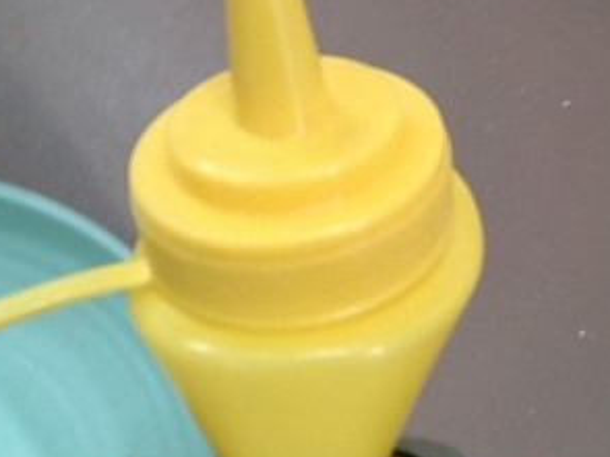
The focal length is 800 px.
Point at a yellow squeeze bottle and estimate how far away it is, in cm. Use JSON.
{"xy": [311, 234], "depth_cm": 8.6}
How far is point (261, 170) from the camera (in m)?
0.088
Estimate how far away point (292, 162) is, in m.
0.089
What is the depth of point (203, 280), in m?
0.089
